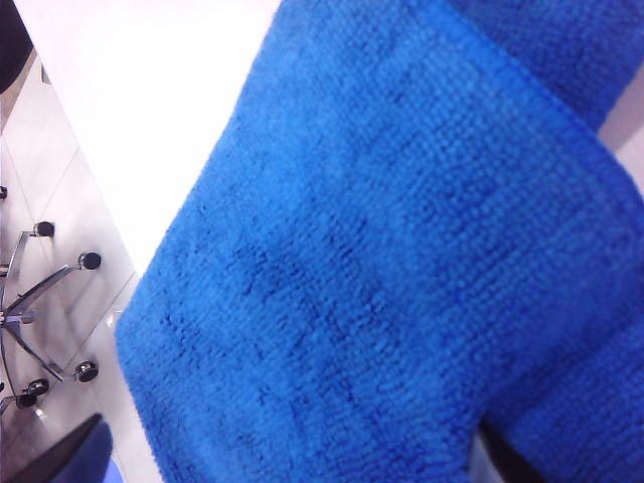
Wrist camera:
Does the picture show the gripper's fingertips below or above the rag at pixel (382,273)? below
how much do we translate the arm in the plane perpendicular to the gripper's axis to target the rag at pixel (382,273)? 21 mm right; 20 mm up
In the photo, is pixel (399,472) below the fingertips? yep
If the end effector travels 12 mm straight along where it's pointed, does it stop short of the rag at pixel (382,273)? yep
